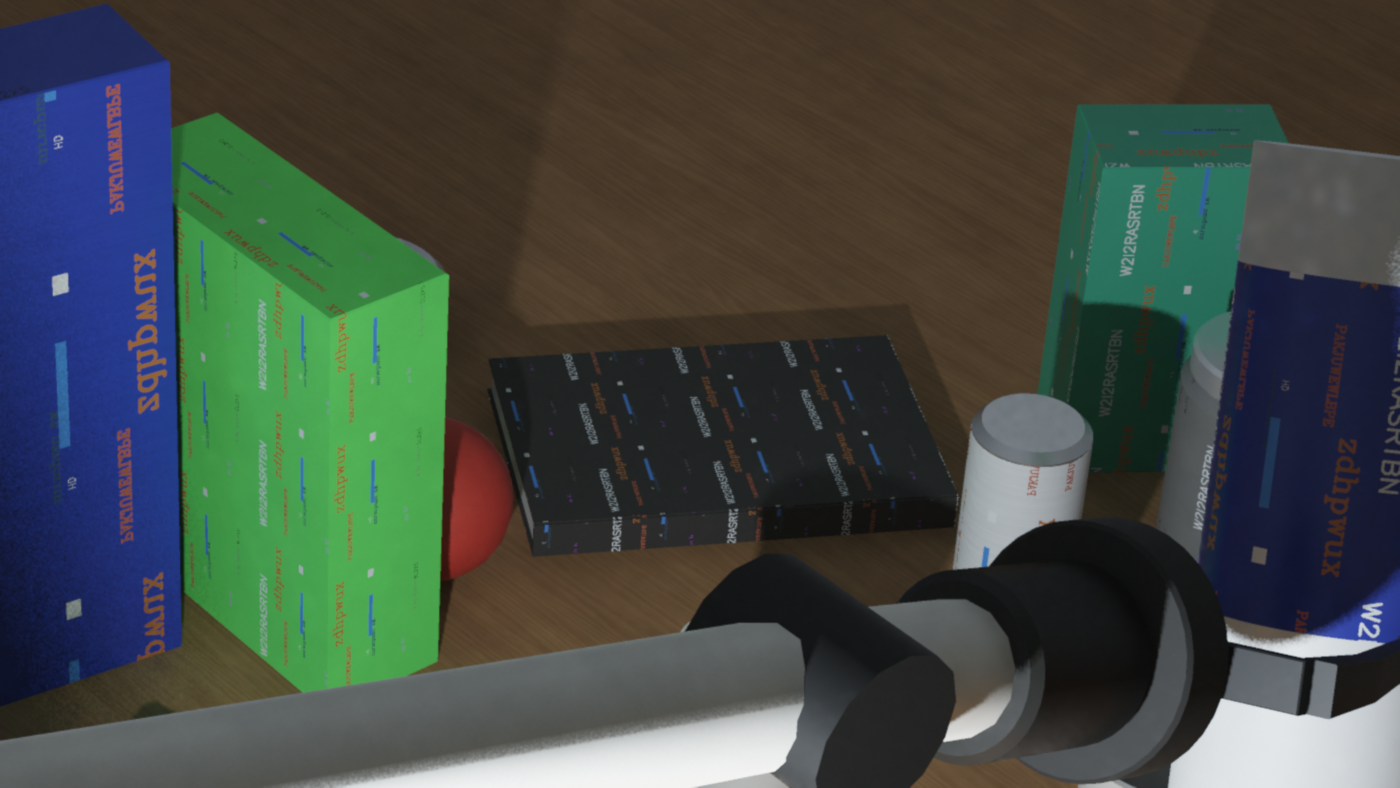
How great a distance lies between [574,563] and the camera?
5.554 feet

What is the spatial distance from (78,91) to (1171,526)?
56.2cm

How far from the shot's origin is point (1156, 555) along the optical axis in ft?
3.510

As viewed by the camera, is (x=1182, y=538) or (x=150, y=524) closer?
(x=150, y=524)

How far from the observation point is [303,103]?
2033mm

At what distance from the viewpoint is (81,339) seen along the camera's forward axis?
150.2 centimetres

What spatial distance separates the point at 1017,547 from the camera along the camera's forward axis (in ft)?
3.590

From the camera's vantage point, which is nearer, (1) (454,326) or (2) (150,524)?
(2) (150,524)

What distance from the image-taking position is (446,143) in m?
2.007

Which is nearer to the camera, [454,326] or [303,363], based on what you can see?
[303,363]

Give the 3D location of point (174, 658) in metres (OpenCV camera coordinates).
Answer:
(-0.234, 0.118, 1.615)

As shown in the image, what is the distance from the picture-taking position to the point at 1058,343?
177.6cm

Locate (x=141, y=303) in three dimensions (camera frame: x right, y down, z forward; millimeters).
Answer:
(-232, -38, 1511)

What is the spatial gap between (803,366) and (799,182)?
213mm

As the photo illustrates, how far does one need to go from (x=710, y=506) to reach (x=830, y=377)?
0.130 metres

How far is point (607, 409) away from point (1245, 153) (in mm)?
330

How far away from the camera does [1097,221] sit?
169.8cm
